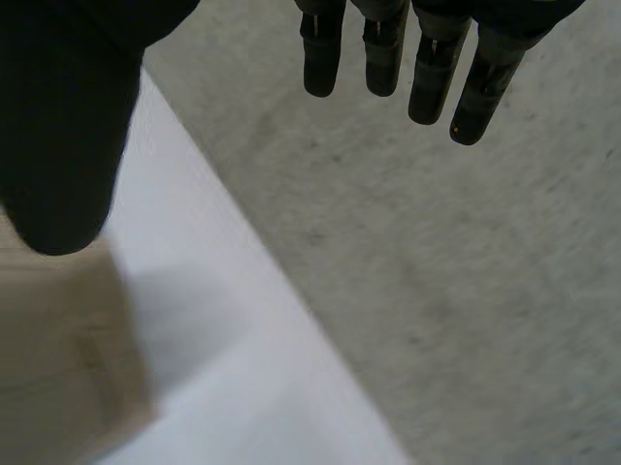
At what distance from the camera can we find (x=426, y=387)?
53.9cm

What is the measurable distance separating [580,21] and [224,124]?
499 millimetres

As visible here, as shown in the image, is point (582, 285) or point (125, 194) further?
point (582, 285)

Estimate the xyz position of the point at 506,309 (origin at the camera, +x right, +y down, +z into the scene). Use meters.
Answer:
(0.267, 0.108, 0.509)

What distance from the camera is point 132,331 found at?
260 mm

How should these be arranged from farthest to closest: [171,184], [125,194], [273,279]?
1. [273,279]
2. [171,184]
3. [125,194]

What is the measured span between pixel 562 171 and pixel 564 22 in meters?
0.189

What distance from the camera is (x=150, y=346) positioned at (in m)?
0.267

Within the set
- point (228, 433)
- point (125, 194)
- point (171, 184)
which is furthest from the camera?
point (171, 184)

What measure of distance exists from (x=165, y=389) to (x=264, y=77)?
1.558ft

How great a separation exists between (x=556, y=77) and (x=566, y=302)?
11.46 inches

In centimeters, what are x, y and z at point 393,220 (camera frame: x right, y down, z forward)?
(12.2, -1.3, 54.2)

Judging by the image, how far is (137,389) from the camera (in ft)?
0.772

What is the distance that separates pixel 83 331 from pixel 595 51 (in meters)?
0.620

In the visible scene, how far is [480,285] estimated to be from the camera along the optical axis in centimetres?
51.6

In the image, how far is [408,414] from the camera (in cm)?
54.7

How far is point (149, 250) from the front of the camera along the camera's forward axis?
0.333 m

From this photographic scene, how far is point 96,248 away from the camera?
0.279 m

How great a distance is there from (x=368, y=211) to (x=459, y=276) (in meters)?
0.154

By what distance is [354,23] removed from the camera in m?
0.545

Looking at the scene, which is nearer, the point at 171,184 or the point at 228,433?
the point at 228,433

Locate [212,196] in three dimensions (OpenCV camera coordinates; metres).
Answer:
(-0.132, -0.047, 0.537)

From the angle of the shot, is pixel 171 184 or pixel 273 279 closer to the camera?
pixel 171 184
